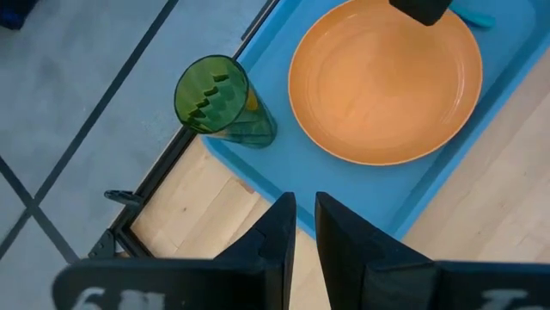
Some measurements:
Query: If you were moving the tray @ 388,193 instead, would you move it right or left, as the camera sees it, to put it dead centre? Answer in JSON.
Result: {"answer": "left"}
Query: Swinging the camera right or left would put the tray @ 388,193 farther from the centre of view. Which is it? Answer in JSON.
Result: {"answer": "left"}
